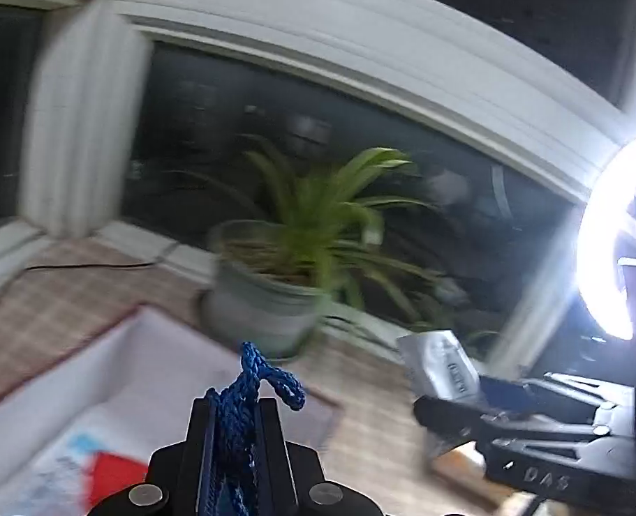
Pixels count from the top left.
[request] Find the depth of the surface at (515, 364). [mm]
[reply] 592 mm or so.
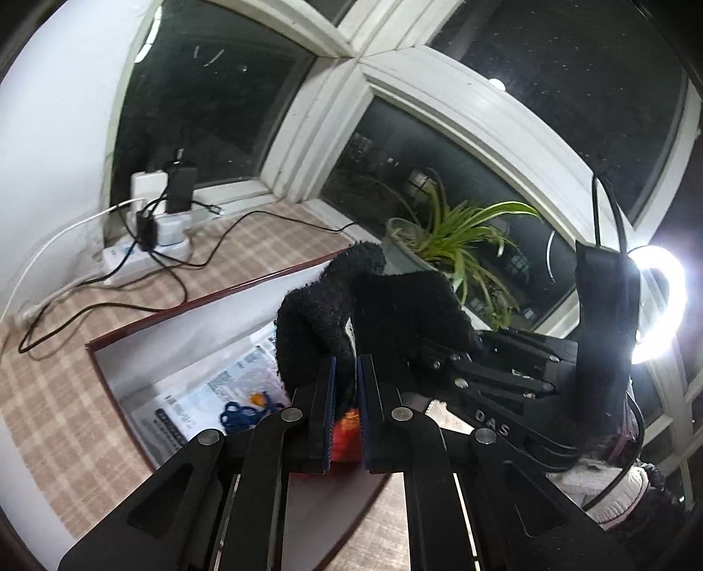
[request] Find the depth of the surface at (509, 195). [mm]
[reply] 447 mm or so.
